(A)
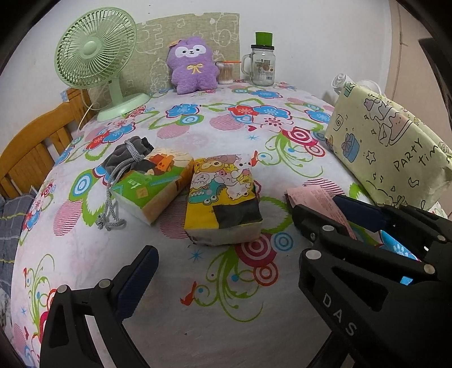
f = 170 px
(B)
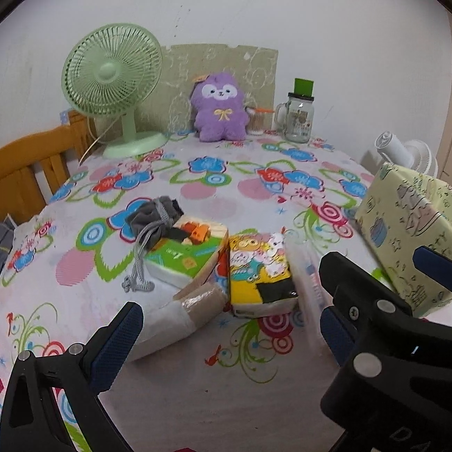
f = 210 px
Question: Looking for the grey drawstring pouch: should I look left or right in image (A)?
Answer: left

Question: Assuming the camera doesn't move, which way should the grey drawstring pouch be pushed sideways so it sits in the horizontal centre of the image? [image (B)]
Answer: right

